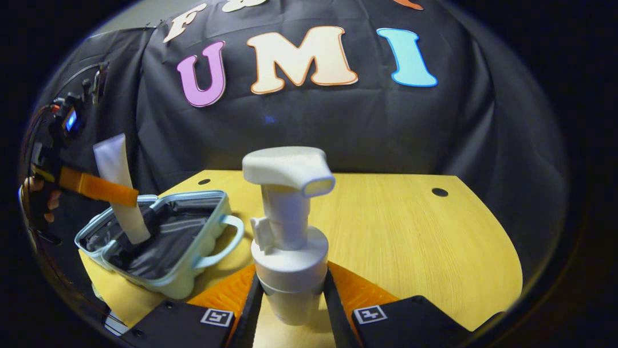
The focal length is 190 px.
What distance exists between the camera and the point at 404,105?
0.535 m

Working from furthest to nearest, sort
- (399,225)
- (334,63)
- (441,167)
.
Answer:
(441,167), (334,63), (399,225)

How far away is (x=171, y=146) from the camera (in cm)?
75.7

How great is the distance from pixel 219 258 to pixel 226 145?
0.586 metres

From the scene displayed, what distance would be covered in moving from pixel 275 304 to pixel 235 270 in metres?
0.217

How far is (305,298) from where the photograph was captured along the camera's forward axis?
0.098 m

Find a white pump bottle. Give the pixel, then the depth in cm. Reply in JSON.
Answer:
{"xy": [290, 241], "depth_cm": 9.1}

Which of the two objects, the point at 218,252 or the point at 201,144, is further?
the point at 201,144

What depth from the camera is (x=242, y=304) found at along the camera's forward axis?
72 mm

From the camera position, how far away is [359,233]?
1.192ft

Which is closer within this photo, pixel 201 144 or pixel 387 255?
pixel 387 255

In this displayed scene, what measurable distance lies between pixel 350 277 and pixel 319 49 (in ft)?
2.356

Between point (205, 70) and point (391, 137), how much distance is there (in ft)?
2.632

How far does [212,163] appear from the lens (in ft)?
2.523

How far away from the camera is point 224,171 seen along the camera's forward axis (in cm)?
79.7

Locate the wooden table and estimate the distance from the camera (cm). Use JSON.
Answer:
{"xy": [413, 241], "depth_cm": 31.3}

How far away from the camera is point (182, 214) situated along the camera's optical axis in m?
0.422

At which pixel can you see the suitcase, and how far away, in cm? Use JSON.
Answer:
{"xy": [166, 247], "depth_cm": 29.2}

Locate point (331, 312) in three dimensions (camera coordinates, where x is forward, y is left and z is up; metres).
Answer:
(0.078, -0.016, -0.092)

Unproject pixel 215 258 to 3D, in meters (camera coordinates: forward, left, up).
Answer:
(0.250, 0.158, -0.163)
